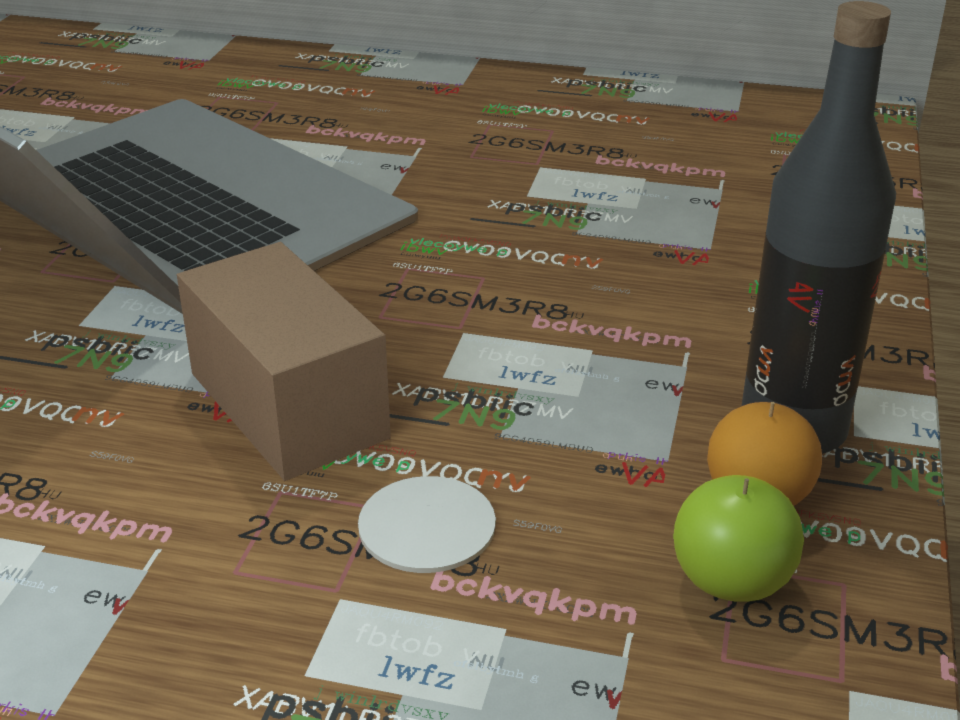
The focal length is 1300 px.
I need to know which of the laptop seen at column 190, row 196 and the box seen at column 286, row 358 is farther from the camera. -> It would be the laptop.
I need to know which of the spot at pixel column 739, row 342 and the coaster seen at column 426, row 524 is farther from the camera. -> It would be the spot at pixel column 739, row 342.
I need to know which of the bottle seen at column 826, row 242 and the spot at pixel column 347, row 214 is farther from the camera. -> It would be the spot at pixel column 347, row 214.
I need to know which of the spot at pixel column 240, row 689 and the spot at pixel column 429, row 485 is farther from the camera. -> It would be the spot at pixel column 429, row 485.
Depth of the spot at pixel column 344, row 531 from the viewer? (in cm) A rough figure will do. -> Somewhere near 83cm.
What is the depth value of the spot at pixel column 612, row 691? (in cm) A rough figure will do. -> 73cm, roughly.
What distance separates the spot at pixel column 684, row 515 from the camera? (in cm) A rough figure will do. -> Roughly 77cm.
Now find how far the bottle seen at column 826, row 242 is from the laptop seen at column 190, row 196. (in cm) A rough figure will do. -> The distance is about 62cm.
